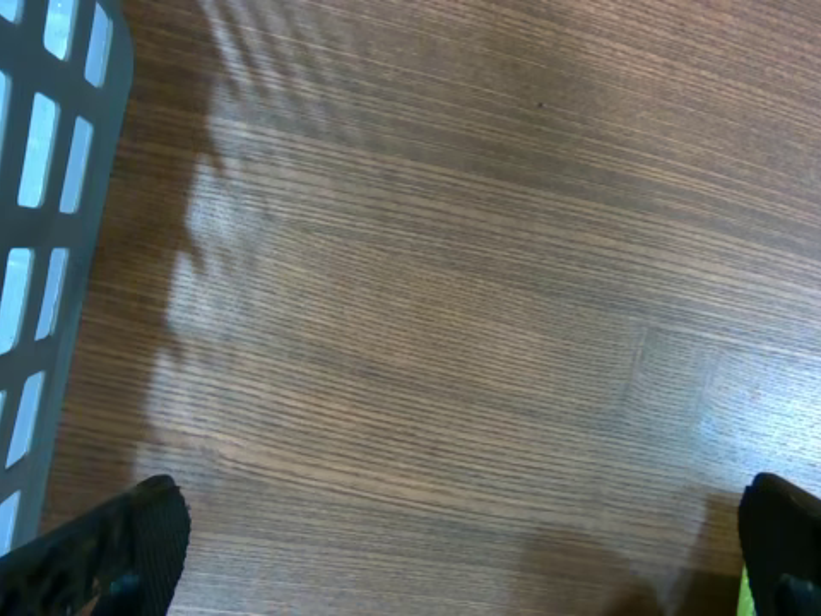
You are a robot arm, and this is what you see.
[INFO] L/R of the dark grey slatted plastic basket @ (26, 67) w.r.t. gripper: left
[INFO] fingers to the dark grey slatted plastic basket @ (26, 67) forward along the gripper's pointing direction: 7.5 centimeters
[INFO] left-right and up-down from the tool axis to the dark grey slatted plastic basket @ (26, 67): left: 10.7 centimeters and up: 6.6 centimeters
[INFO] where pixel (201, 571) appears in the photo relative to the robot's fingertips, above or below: below
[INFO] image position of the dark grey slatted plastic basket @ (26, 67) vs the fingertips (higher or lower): higher
